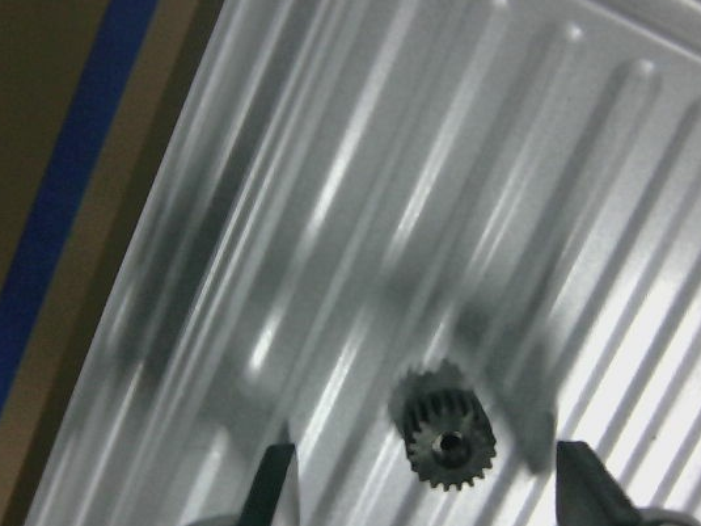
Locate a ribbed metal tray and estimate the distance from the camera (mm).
[509, 173], 146 mm
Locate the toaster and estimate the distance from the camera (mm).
can't see any toaster
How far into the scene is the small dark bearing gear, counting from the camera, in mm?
151
